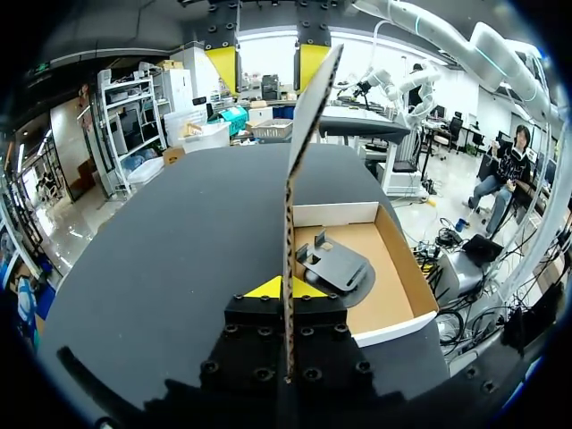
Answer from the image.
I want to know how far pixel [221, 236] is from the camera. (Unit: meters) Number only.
0.28

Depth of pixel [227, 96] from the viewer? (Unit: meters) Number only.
4.15

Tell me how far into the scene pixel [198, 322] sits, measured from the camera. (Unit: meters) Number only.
0.17

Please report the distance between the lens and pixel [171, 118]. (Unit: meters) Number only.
1.50

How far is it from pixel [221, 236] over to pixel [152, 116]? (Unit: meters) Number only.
4.04

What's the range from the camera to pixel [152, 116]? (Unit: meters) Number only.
2.71

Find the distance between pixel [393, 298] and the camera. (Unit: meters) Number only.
0.18

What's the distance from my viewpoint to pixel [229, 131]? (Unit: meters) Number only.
1.39

